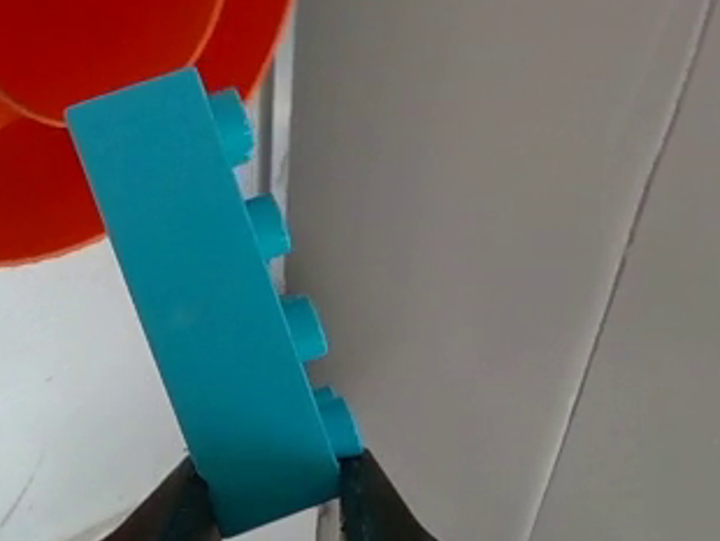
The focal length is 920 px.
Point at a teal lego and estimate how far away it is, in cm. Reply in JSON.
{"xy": [161, 145], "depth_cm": 12.3}
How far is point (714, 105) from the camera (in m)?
0.31
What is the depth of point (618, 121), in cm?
33.4
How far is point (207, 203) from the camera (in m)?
0.12
